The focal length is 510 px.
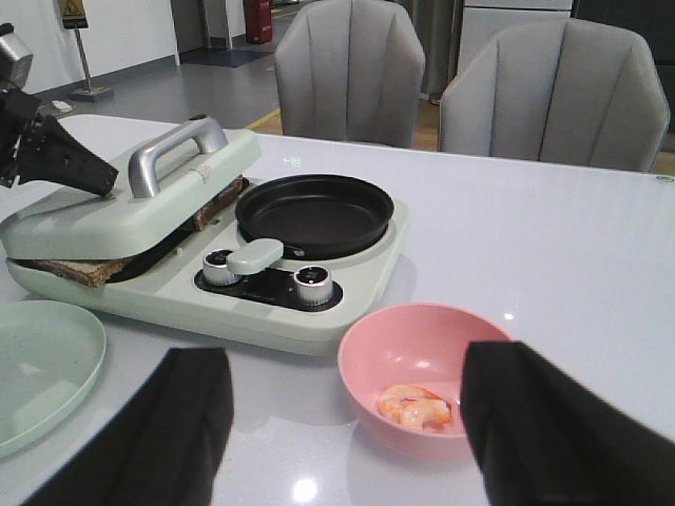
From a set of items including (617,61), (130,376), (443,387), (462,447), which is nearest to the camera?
(462,447)

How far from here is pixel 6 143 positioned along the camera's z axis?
0.39 meters

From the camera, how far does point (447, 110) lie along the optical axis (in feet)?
3.97

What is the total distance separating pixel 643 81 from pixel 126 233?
109.3 centimetres

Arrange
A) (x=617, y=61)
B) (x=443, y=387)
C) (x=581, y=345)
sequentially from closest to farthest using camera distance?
(x=443, y=387)
(x=581, y=345)
(x=617, y=61)

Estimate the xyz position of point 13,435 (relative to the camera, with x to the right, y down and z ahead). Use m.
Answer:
(-0.236, 0.140, 0.374)

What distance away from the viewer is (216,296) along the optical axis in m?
0.43

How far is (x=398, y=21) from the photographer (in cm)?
164.0

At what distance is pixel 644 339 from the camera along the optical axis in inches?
18.54

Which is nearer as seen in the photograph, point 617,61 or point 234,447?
point 234,447

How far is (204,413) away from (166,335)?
1.369 feet

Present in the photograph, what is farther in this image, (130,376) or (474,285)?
(474,285)

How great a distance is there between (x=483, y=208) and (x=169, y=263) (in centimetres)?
42.1

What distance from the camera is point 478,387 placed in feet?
0.32

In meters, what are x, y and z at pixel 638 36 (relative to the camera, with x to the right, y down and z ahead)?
(0.652, -0.452, 1.145)

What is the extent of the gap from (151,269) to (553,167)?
638 millimetres

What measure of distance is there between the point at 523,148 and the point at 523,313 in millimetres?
866

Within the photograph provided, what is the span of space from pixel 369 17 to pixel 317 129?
39.0cm

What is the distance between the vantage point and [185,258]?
483 mm

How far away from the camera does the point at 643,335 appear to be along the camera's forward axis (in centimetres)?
47.7

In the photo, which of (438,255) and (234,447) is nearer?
(234,447)

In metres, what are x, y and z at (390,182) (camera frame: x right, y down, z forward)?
(0.073, -0.088, 0.773)

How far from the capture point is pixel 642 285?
545 mm
